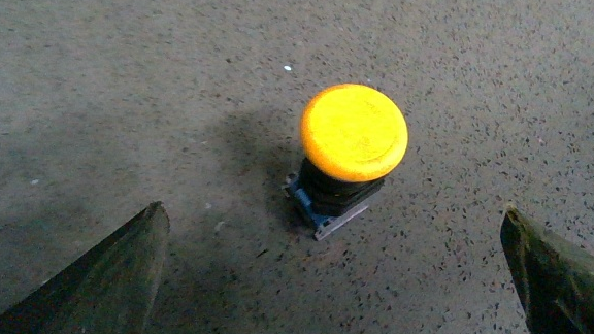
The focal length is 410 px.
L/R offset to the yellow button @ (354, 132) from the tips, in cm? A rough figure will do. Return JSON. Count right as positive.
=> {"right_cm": 1}
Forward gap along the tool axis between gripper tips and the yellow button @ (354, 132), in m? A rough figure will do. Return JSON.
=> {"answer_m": 0.04}
